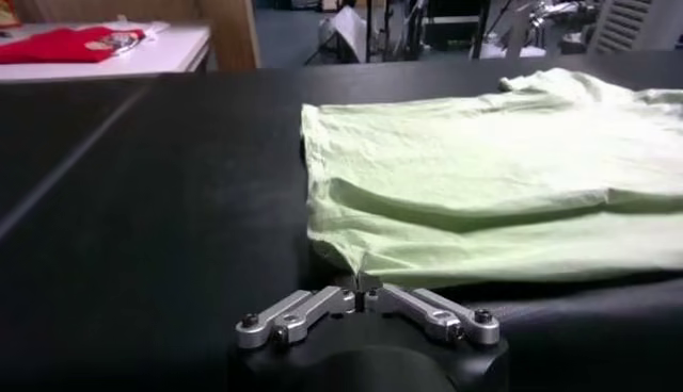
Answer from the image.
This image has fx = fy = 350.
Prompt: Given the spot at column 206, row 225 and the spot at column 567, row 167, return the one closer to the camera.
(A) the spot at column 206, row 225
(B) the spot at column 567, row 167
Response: (A) the spot at column 206, row 225

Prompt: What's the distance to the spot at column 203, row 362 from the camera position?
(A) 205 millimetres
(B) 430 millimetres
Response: (A) 205 millimetres

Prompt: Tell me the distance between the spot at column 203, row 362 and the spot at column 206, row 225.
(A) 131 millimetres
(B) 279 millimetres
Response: (A) 131 millimetres

